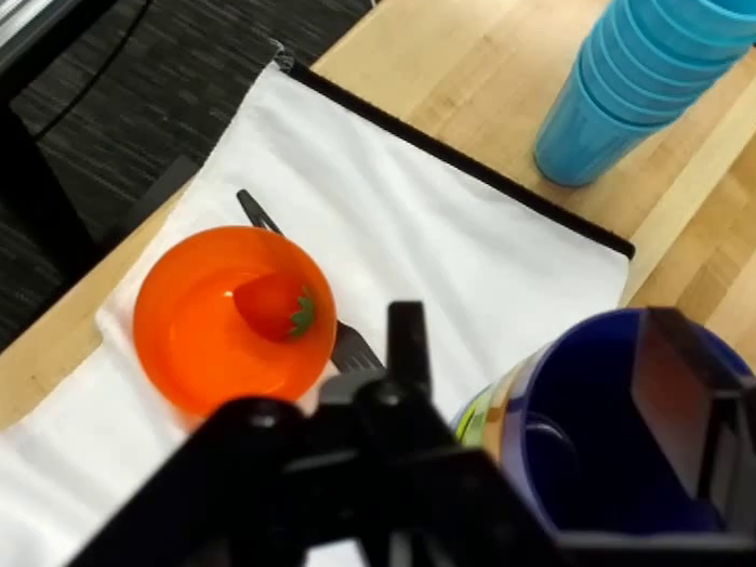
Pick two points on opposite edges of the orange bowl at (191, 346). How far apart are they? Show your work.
Actual span ≈ 12.2 cm
Edge pixels: (132, 348), (332, 292)
Span in the image = √((332 - 132)² + (348 - 292)²) = 208 px
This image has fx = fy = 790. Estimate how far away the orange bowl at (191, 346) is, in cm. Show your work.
Depth = focal length × actual span / span in the image = 790 × 12.2 / 208 = 46.3 cm
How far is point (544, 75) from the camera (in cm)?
61.4
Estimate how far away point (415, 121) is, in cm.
58.4
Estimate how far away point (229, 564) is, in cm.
9.7
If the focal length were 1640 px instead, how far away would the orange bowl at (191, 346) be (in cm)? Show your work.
Depth = focal length × actual span / span in the image = 1640 × 12.2 / 208 = 96.2 cm
